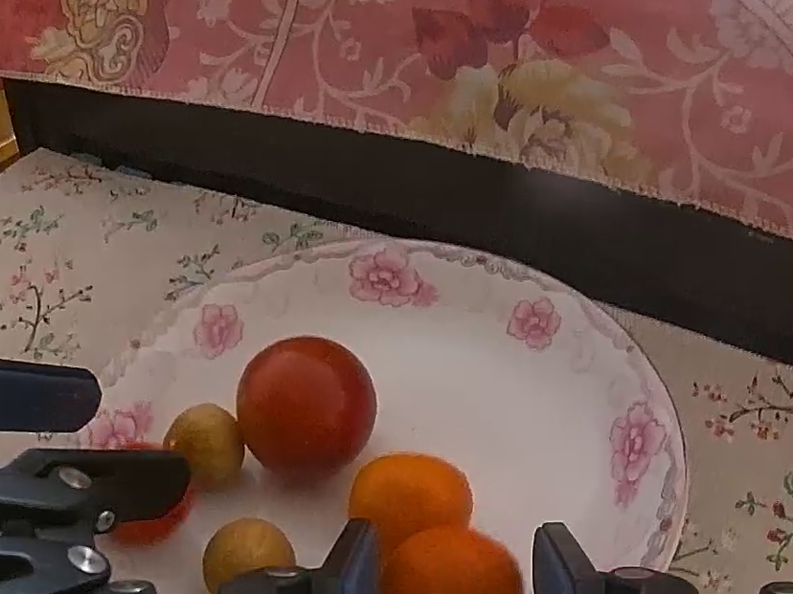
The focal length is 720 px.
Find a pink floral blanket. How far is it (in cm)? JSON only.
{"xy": [523, 16], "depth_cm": 24.5}
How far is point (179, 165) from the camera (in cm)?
35.2
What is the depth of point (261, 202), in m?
0.342
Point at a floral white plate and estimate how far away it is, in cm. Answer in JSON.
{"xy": [496, 370], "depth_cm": 24.5}
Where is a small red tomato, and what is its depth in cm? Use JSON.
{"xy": [305, 405], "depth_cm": 19.7}
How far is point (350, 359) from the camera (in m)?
0.206
